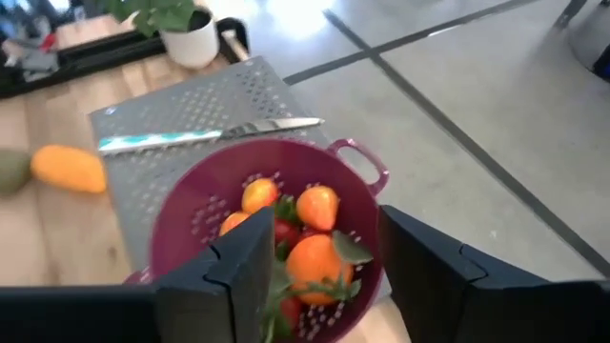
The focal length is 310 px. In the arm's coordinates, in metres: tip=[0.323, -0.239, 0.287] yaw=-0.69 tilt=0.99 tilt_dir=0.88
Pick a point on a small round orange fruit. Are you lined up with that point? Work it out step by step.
Small round orange fruit: pixel (261, 191)
Spot straight below the gripper: (319, 295)
Offset right in the picture ≈ -0.041 m
Offset up in the picture ≈ 0.079 m
Picture right, in the arm's axes = (cos(yaw), sin(yaw)) = (cos(-0.69), sin(-0.69)) = (0.771, -0.637)
Picture up, in the arm's axes = (-sin(yaw), cos(yaw)) = (0.637, 0.771)
Move = offset right × picture right + offset up × picture up = -0.041 × (0.771, -0.637) + 0.079 × (0.637, 0.771) = (0.019, 0.087) m
Target = tip + move = (0.323, -0.239) + (0.019, 0.087) = (0.342, -0.152) m
Length of the move = √(0.019² + 0.087²) = 0.089 m
Lined up (within 0.02 m)? 0.089 ≥ 0.02, so no
